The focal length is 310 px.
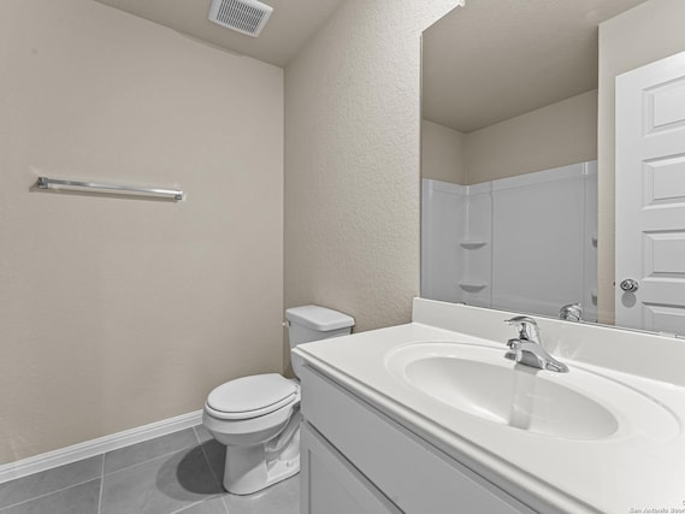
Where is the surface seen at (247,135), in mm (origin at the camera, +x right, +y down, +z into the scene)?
(-591, -758, 1970)

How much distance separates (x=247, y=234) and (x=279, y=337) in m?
0.72

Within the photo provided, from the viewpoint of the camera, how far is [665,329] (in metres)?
0.64

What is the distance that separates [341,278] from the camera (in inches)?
61.3

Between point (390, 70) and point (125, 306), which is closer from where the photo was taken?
point (390, 70)

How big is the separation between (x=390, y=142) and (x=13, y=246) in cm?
170

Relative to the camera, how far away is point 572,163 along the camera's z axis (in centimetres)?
77

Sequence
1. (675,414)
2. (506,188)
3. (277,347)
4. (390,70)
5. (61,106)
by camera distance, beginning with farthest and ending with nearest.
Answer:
(277,347), (61,106), (390,70), (506,188), (675,414)

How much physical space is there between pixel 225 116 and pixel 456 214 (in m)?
1.54

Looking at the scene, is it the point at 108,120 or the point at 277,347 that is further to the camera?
the point at 277,347

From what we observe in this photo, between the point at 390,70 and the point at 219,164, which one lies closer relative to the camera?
the point at 390,70

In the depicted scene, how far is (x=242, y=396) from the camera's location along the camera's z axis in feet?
4.48

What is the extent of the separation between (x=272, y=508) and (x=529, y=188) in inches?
58.8

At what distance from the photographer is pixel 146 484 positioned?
54.4 inches

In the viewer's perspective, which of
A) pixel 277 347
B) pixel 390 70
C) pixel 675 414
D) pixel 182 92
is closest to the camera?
pixel 675 414

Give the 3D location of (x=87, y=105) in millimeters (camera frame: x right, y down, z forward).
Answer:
(-1236, -736, 1545)

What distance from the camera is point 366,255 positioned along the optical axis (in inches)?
54.8

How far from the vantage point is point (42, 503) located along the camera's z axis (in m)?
1.28

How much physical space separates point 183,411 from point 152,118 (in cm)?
163

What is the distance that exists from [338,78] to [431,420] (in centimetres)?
157

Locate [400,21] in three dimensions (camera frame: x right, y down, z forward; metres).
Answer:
(0.22, -0.91, 1.20)

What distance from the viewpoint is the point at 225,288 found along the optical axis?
6.30ft

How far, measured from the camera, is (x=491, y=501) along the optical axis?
392 millimetres
